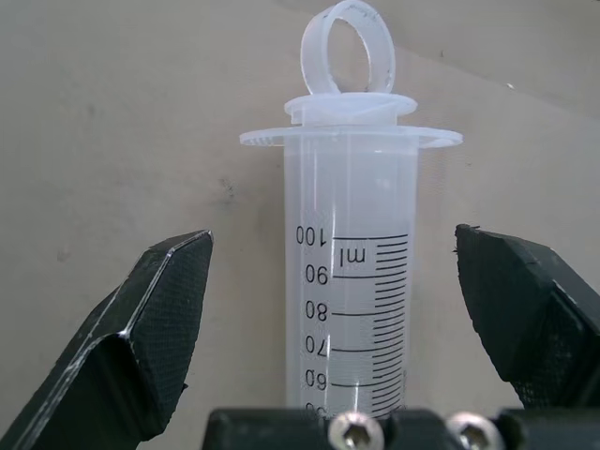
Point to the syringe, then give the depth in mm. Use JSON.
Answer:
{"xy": [350, 282], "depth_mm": 102}

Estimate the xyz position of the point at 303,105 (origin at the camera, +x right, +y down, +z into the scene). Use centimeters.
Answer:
(0.2, -3.3, 10.3)

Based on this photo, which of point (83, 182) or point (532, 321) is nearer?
point (532, 321)

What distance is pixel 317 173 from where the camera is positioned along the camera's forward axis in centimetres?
10.1

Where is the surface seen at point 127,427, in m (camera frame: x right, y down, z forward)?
(-0.029, 0.035, 0.063)

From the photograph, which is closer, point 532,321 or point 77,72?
point 532,321

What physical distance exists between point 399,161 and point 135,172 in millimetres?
89

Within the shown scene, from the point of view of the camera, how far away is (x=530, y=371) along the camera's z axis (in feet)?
0.224

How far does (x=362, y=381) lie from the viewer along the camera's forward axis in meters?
0.105

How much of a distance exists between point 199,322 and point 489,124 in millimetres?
112

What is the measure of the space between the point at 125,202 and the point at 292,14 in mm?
85

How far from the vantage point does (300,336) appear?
0.109m

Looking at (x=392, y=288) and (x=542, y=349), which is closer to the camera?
(x=542, y=349)

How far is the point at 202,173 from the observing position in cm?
12.7

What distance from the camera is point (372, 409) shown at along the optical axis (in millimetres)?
105

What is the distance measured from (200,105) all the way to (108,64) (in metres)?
0.036

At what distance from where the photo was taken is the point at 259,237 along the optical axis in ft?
0.409

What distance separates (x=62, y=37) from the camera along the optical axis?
12.7 centimetres
